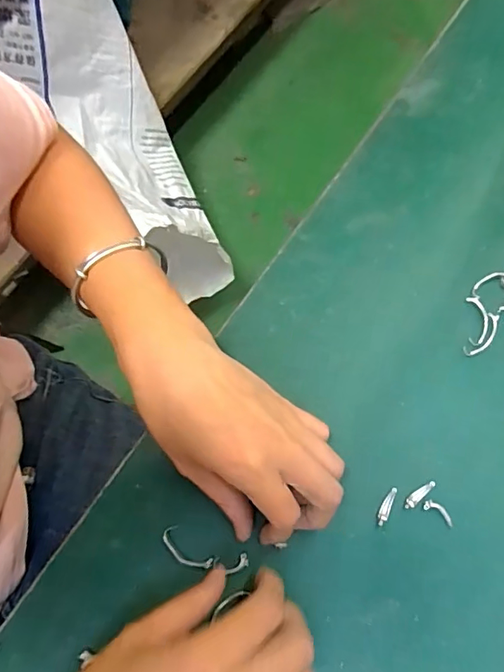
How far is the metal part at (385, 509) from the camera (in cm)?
28.8
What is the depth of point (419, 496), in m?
0.288
